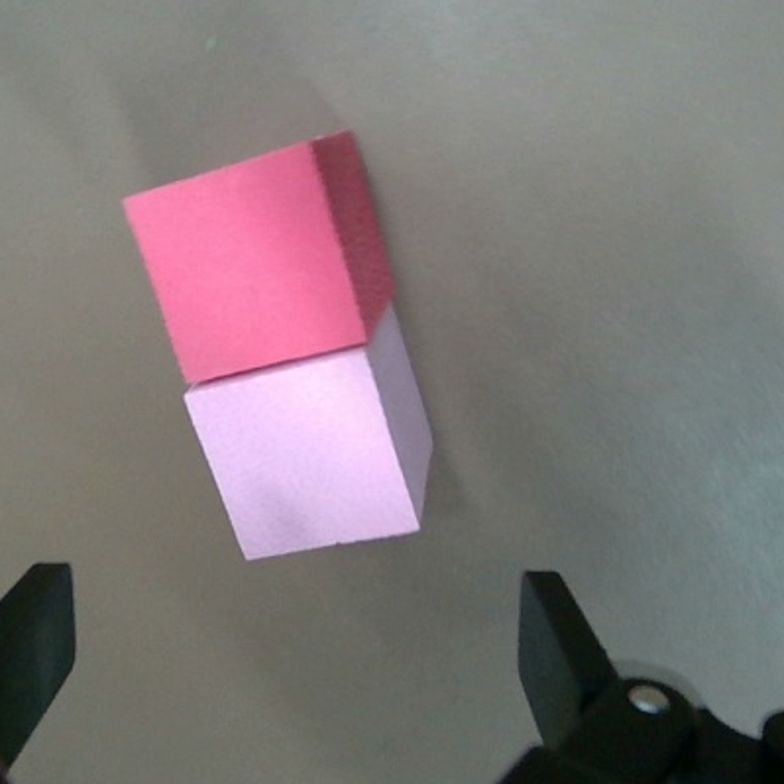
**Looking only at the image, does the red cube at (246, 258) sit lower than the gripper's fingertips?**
no

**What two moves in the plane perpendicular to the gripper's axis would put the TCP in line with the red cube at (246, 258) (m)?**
left by 0.018, up by 0.075

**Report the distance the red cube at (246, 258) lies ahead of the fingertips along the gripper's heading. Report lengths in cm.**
6.2

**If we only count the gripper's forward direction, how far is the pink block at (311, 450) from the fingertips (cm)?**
6.8

